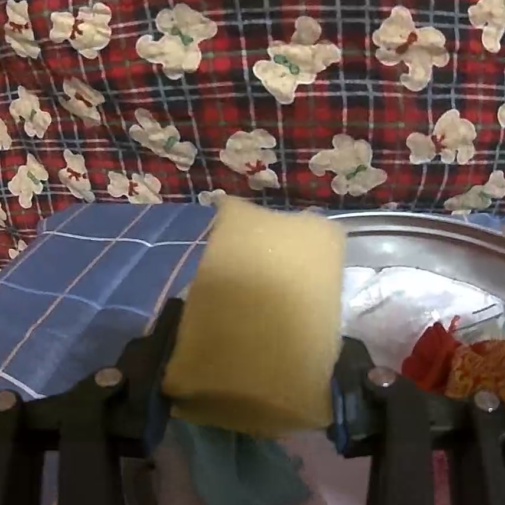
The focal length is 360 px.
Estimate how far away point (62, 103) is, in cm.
37.3
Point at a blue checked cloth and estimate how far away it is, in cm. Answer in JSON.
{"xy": [95, 276], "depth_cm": 29.9}
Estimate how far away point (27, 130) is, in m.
0.415
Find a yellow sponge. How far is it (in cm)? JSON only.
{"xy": [256, 351], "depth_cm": 8.3}
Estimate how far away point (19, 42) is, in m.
0.318
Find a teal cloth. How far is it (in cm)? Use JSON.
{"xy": [270, 489], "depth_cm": 10.1}
